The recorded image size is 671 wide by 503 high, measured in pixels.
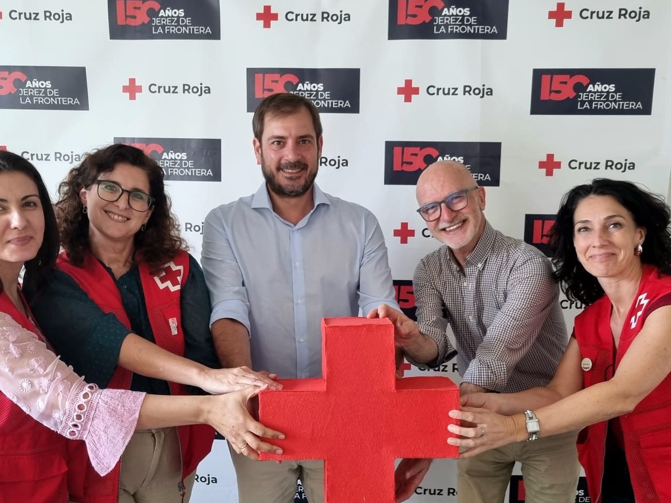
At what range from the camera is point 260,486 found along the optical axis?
1.99 meters

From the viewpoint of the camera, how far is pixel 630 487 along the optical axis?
166 centimetres

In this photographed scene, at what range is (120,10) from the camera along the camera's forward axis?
8.48ft

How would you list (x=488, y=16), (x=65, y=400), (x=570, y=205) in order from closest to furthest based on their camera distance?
1. (x=65, y=400)
2. (x=570, y=205)
3. (x=488, y=16)

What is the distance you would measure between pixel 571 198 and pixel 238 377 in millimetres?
1002

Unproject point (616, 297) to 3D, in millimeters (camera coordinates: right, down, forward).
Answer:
(719, 121, 1711)

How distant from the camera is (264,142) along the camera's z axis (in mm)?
2029

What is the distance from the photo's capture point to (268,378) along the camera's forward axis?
1570 mm

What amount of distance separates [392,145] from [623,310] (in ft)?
3.72

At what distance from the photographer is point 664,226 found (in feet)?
5.61

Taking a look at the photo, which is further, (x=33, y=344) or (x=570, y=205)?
(x=570, y=205)

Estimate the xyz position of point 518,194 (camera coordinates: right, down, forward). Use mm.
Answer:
(682, -208, 2510)

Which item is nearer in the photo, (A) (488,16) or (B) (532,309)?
(B) (532,309)

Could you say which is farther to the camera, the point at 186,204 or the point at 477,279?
the point at 186,204

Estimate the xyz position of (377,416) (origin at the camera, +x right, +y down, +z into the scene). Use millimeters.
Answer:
(92, 358, 1426)

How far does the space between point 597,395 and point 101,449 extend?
1.13m

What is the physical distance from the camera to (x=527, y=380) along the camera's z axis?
208 centimetres

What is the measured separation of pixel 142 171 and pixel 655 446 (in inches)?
57.5

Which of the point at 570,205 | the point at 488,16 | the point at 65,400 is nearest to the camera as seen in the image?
the point at 65,400

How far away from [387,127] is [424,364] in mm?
959

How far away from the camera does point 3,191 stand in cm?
149

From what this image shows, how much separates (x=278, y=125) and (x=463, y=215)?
608 mm

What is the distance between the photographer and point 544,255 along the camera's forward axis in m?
2.10
